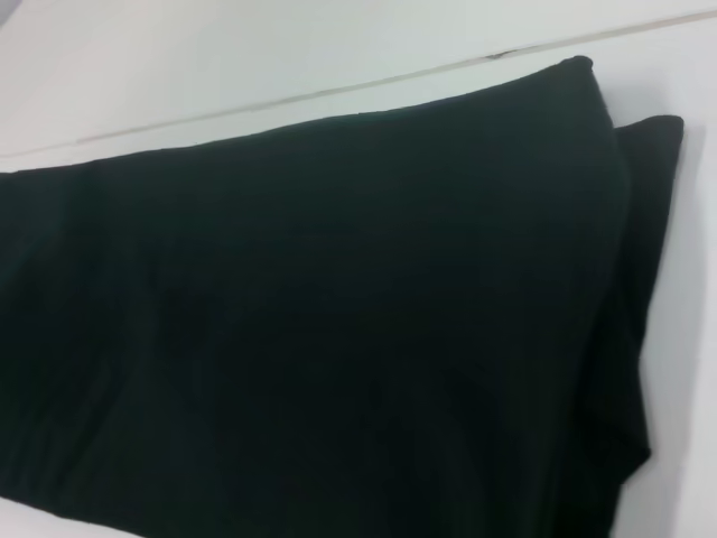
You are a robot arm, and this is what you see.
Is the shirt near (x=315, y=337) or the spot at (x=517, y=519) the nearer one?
the spot at (x=517, y=519)

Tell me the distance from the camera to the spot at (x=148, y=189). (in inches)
~16.6 in

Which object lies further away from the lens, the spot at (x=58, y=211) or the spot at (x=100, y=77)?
the spot at (x=100, y=77)

